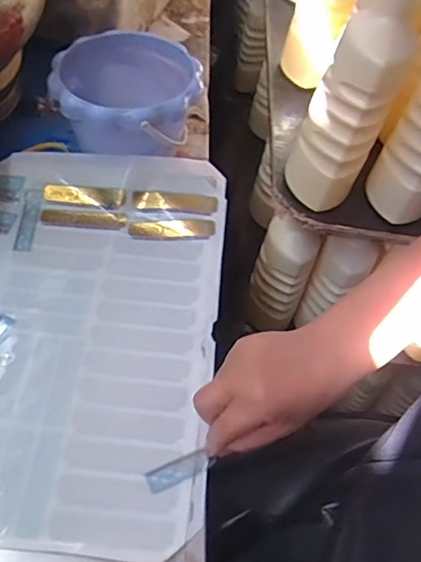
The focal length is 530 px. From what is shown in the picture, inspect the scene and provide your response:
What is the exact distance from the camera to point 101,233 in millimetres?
572

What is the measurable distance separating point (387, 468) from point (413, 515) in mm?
36

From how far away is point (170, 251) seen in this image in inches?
22.02

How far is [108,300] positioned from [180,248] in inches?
3.85

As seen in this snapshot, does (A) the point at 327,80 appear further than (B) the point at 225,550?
Yes

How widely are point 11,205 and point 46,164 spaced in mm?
60

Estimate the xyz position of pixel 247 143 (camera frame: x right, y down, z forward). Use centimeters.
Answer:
(9.1, -33.9, 137.1)

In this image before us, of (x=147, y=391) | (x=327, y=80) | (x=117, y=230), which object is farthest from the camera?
(x=117, y=230)

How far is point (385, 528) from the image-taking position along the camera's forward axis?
0.266m

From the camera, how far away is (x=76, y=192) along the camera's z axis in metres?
0.580

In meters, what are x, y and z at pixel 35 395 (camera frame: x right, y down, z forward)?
(-0.152, 0.099, 0.446)

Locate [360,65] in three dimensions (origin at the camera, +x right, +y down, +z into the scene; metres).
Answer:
(0.124, -0.178, 0.469)

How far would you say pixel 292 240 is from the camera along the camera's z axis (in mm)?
669

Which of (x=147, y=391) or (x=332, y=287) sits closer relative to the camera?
(x=147, y=391)

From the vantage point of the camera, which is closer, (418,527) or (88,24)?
(418,527)

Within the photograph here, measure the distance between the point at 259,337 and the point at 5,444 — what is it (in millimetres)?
227

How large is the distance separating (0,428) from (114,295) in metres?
0.165

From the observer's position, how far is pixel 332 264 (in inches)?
27.39

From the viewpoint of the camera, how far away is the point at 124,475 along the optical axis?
413mm

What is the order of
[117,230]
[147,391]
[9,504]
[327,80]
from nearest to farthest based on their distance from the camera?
[9,504] < [147,391] < [327,80] < [117,230]

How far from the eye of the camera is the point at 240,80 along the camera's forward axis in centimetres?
124.2

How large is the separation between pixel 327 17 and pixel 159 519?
0.597 metres

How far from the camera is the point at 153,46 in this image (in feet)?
2.018
